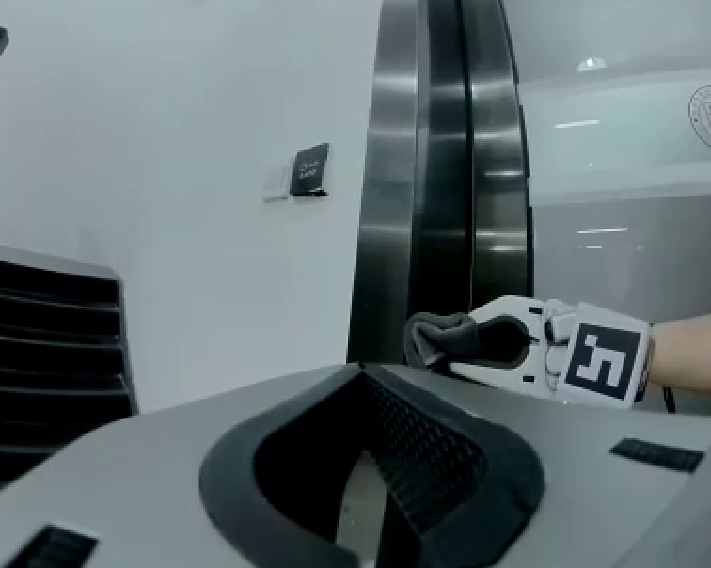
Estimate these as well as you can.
> Compute the depth of point <111, 106> in camera coordinates. (Unit: inches) Just the number.
76.7
> What is the distance between the camera and point <529, 91> (inches)? Just the number.
15.1
> If I'm looking through this camera, how far away is point <480, 172> (inches)? Just the number.
17.4
